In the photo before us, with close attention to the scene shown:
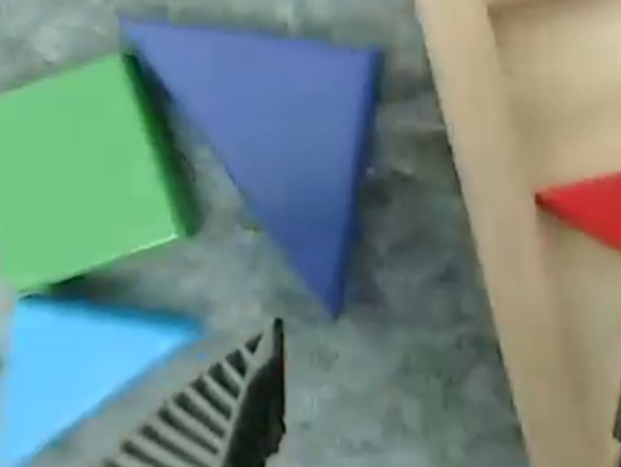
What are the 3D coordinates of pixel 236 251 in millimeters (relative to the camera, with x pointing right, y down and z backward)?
(-14, 3, -142)

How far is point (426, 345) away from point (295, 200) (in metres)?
0.04

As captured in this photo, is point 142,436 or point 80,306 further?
point 80,306

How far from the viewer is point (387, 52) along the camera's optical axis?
0.448ft

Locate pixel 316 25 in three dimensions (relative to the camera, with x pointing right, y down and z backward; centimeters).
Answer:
(0.1, -3.9, -13.8)

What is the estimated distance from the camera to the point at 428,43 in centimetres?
12.8

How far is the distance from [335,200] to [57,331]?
2.19 inches

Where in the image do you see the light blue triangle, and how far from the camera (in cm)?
[64, 362], 13.7 cm

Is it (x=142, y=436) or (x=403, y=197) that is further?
(x=403, y=197)

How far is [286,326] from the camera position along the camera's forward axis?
0.14 meters

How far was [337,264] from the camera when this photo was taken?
0.13m

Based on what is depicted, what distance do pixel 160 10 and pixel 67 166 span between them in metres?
0.04

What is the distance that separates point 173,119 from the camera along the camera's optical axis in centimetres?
14.1

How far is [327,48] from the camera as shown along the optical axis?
12.8 centimetres

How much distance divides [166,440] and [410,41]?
82 mm

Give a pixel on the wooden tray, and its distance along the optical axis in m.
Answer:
(472,144), 0.125 m

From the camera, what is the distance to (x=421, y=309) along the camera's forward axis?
13.8 centimetres

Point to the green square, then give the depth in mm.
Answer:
(64, 166), 134 mm

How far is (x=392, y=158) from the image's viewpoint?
0.450 feet

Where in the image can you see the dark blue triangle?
[278,134]
